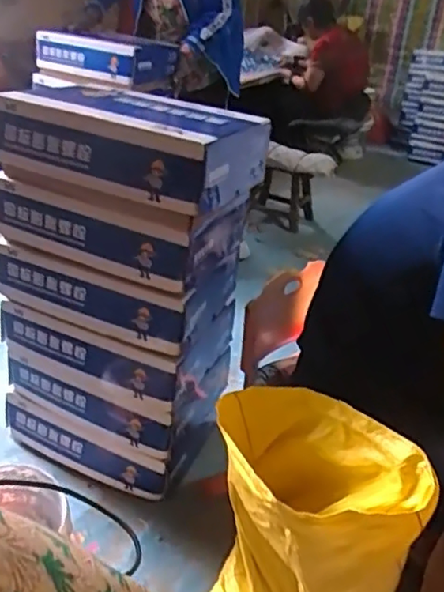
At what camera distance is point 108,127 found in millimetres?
875

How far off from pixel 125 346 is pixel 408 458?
20.17 inches

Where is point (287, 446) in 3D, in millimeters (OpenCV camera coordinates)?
(99, 231, 920)

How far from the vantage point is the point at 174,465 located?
121.5 centimetres

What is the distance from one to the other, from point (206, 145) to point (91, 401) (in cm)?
58.9

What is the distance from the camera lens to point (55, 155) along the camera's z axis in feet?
2.960

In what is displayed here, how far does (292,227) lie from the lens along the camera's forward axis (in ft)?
8.037

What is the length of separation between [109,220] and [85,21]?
1.354 metres

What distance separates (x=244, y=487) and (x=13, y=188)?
621 mm

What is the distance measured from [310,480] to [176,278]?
369 millimetres

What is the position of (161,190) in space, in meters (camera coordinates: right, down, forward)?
(-0.092, -0.158, 0.859)

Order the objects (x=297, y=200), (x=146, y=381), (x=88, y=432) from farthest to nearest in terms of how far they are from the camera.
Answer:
(x=297, y=200) → (x=88, y=432) → (x=146, y=381)

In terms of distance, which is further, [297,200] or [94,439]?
[297,200]

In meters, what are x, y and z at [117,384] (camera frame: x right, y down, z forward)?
(-0.199, 0.166, 1.094)

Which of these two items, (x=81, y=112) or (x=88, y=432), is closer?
(x=81, y=112)

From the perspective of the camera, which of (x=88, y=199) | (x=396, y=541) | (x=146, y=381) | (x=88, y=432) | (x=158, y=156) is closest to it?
(x=396, y=541)

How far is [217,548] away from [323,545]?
495 mm

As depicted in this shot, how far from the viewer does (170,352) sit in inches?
40.32

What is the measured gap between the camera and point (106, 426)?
3.816 feet

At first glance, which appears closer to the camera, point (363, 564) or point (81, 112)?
point (363, 564)

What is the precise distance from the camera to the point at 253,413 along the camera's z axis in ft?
3.024

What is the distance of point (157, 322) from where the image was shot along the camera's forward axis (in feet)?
3.292

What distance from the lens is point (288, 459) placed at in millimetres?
922
